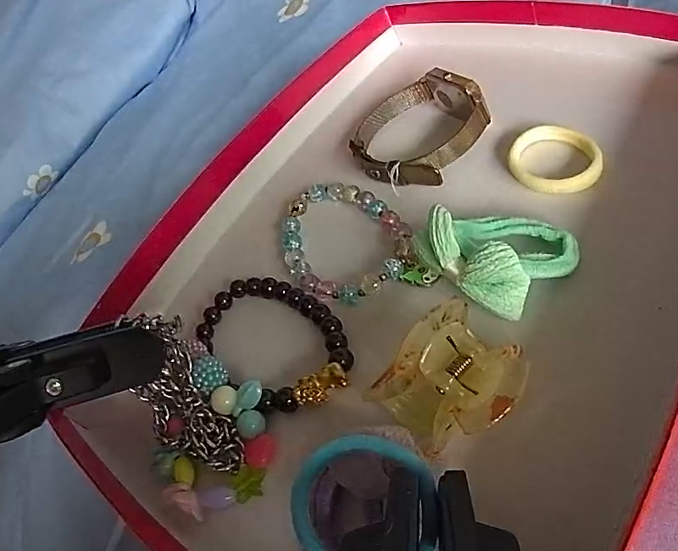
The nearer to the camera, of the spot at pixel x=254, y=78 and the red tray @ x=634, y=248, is the red tray @ x=634, y=248.
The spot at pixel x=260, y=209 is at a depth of 24.8 cm.
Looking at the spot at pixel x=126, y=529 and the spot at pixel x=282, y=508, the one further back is the spot at pixel x=126, y=529.
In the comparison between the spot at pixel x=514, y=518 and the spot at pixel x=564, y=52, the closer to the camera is the spot at pixel x=514, y=518.
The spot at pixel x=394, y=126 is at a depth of 24.6 cm.
